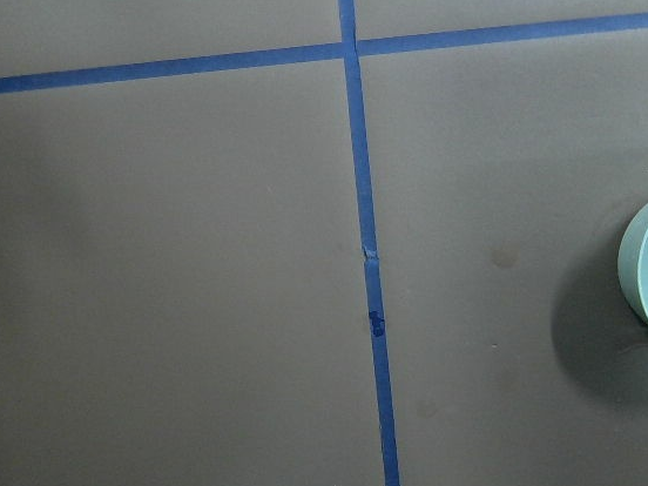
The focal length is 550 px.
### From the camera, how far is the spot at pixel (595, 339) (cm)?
Estimated at 36.1 cm.

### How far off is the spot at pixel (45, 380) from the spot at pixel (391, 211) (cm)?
Close to 25.5 cm.

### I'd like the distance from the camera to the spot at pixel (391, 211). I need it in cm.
I'd say 35.7 cm.

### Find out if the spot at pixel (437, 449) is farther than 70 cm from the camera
no

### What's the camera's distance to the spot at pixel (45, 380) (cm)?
Roughly 36.3 cm from the viewpoint.

